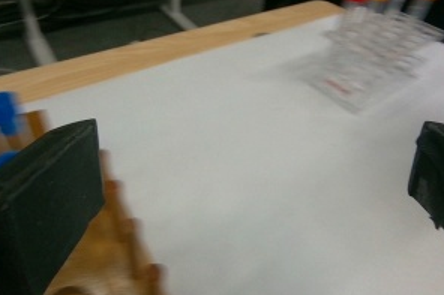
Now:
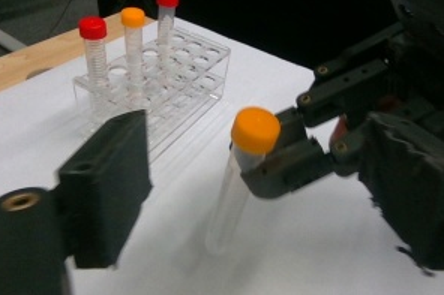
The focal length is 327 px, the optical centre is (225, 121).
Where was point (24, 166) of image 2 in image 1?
[269, 91]
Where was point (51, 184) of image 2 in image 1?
[289, 106]
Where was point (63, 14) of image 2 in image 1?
[228, 6]
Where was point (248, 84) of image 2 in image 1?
[441, 73]
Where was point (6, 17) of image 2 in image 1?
[184, 3]
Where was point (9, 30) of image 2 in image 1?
[187, 14]
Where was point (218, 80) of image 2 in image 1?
[421, 60]
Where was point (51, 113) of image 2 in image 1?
[281, 61]
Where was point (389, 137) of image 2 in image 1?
on the gripper
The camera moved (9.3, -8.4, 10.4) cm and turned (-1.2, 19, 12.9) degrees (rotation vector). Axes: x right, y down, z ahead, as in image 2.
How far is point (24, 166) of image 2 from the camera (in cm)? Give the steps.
Match in image 1: (269, 91)
Lens distortion: small
With the camera's turn undone = (269, 91) rotated by (1.2, -19, -12.9) degrees = (152, 87)
Disparity in x = 152 - 24 = 128 px
Pixels from centre = 152 - 225 = -73 px
Depth = (focal length * move right - pixels from centre * move ahead) / disparity = (327 * 9.3 - (-73) * 10.4) / 128 = (3041.1 - (-759.2)) / 128 = 3800.3 / 128 = 29.7 cm
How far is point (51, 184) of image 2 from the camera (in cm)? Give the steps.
Match in image 1: (289, 106)
Lens distortion: small
With the camera's turn undone = (289, 106) rotated by (1.2, -19, -12.9) degrees = (175, 98)
Disparity in x = 175 - 51 = 124 px
Pixels from centre = 175 - 225 = -50 px
Depth = (focal length * move right - pixels from centre * move ahead) / disparity = (327 * 9.3 - (-50) * 10.4) / 124 = (3041.1 - (-520)) / 124 = 3561.1 / 124 = 28.7 cm
